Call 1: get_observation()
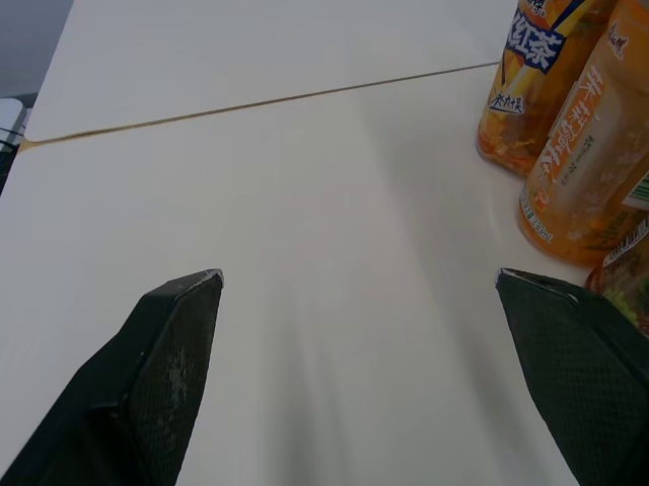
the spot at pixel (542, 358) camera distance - 8 cm
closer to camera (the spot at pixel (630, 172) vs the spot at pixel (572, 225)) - the spot at pixel (630, 172)
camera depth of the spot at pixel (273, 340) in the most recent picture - 18 cm
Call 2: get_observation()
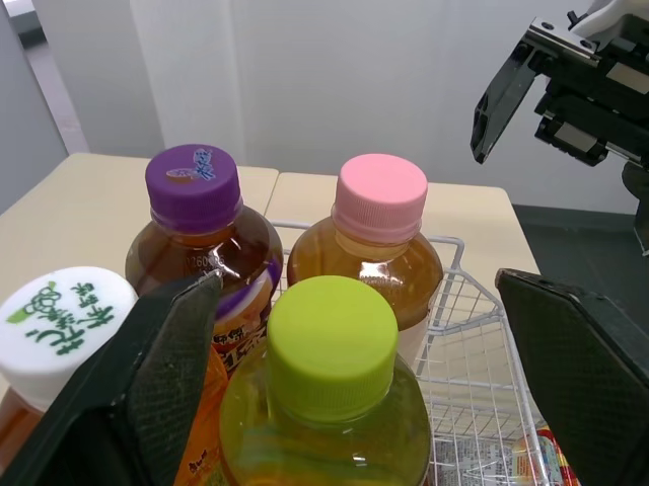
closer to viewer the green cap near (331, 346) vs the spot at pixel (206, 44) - the green cap near (331, 346)
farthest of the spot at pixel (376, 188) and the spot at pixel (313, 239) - the spot at pixel (313, 239)
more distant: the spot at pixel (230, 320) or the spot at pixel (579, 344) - the spot at pixel (230, 320)
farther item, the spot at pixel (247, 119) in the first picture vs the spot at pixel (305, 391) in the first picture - the spot at pixel (247, 119) in the first picture
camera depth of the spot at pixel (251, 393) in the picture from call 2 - 10 cm
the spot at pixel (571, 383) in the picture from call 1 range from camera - 7 cm
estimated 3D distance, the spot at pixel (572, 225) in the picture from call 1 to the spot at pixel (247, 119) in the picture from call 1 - 20 cm
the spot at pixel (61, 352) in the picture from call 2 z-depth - 8 cm
